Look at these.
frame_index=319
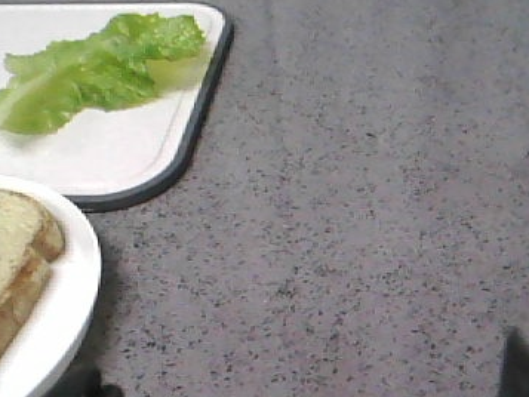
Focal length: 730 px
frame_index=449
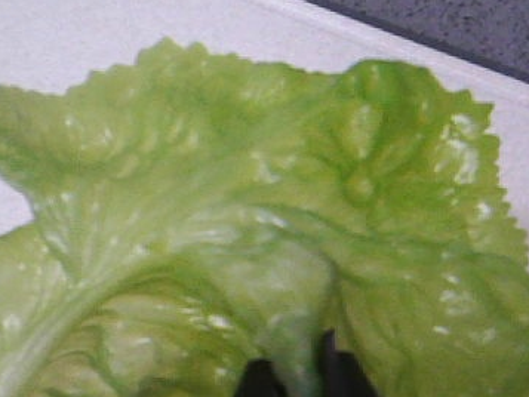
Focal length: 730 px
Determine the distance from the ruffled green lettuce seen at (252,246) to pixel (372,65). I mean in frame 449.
5.4 centimeters

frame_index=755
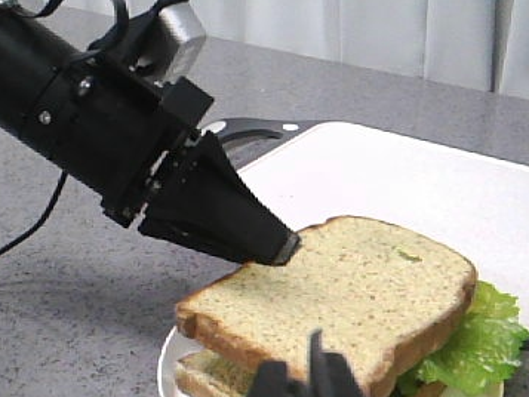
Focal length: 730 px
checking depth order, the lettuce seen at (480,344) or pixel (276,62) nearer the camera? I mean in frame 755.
the lettuce seen at (480,344)

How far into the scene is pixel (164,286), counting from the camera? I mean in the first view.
34.6 centimeters

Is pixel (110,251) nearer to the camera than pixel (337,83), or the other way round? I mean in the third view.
pixel (110,251)

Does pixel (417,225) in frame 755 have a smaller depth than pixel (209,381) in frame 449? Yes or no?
no

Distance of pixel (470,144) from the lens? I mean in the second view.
16.3 centimeters

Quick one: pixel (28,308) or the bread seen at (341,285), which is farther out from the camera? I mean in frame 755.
pixel (28,308)

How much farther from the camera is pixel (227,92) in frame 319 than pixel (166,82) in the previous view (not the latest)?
31.5 centimeters

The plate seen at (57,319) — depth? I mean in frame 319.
32.5 centimeters

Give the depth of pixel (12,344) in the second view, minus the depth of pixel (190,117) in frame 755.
-21.9 centimeters

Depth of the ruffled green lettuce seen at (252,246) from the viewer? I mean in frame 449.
13.2 centimeters

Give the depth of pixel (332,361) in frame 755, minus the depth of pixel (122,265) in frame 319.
-24.8 centimeters

